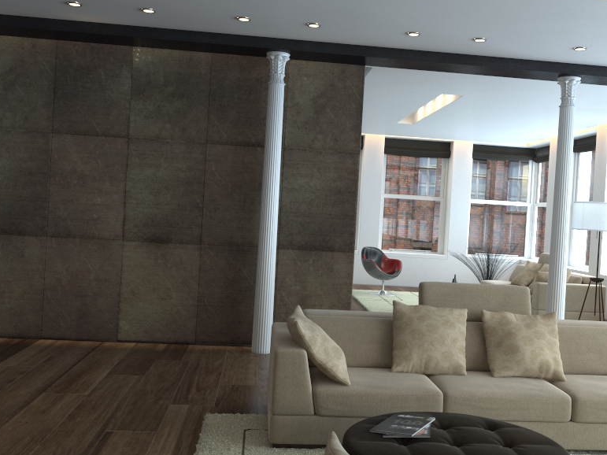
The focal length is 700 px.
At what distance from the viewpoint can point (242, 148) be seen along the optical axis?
6992 mm

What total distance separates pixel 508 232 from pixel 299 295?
337 inches

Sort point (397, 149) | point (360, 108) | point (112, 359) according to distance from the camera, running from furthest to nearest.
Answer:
point (397, 149) → point (360, 108) → point (112, 359)

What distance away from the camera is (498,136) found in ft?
41.9

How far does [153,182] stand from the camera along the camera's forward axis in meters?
6.95

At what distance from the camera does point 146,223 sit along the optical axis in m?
6.96

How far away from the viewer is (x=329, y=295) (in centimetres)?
708

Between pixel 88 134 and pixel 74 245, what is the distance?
1088 millimetres

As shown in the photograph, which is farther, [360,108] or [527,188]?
[527,188]

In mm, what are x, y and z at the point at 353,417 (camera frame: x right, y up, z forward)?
(292, -1098, 4034)

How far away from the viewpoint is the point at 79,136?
6897 mm

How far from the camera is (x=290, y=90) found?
23.0ft

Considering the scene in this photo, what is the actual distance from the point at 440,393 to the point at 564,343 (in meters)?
1.18

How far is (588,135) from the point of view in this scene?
11.8 meters

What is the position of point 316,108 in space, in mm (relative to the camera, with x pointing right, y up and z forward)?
(136, 1203, 7030)

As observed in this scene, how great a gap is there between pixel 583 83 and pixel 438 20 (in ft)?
9.45

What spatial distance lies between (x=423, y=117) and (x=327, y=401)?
7839 millimetres

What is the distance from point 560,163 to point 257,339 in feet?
11.5

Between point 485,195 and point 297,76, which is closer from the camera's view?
point 297,76

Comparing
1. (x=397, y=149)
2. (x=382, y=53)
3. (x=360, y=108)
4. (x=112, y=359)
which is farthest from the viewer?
(x=397, y=149)

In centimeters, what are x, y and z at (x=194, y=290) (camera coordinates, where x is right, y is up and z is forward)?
(-107, -63, 700)

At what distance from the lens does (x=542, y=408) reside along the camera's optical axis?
408 centimetres

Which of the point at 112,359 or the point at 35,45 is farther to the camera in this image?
the point at 35,45
